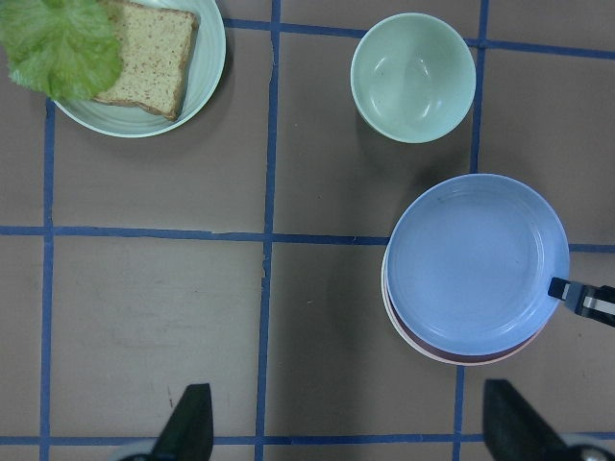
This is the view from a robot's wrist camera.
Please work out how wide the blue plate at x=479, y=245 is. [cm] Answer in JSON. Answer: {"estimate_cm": 20.4}
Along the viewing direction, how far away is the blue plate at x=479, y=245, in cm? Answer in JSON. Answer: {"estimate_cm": 53.1}
